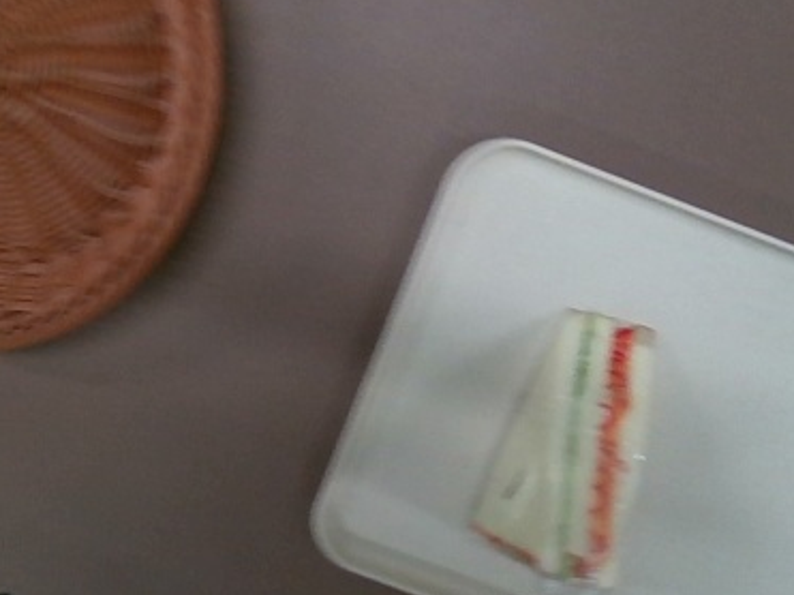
Would the sandwich mostly fit inside a crop of the image's right half?
=> yes
Suppose the lens faces south horizontally: is the sandwich more to the east or west of the image centre?
=> west
